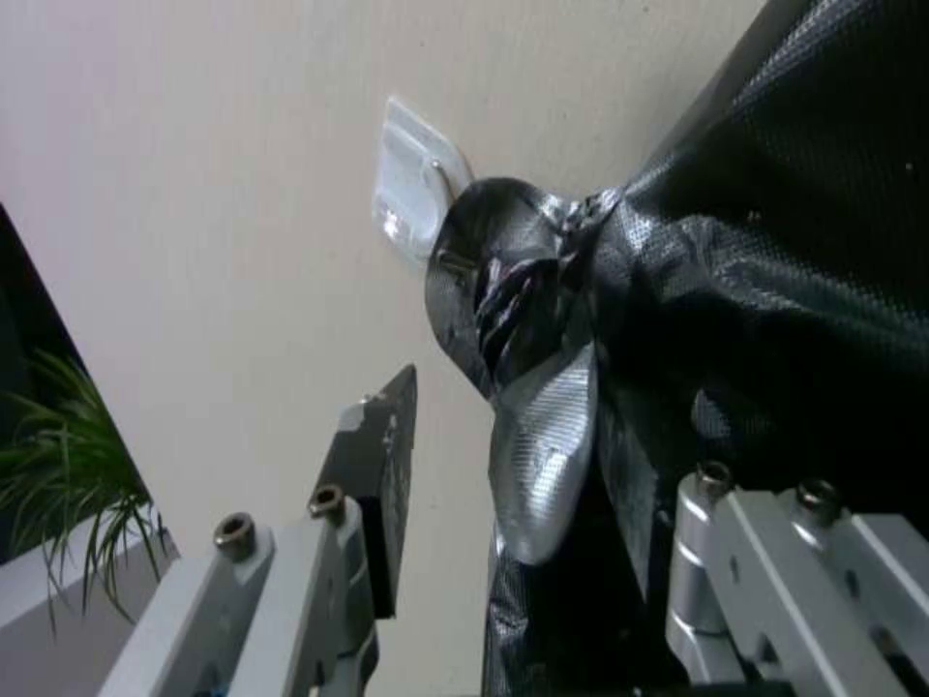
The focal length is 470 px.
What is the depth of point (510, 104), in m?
0.17
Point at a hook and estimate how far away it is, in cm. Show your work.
Location: (411, 185)
Edge pixels: (380, 228), (436, 129)
Span in the image = √((436 − 380)² + (228 − 129)²) = 114 px
Physical span ≈ 4.8 cm
Depth = focal length × physical span ÷ span in the image = 470 × 4.8 ÷ 114 = 19.8 cm
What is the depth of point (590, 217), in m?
0.12
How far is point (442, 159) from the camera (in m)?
0.19
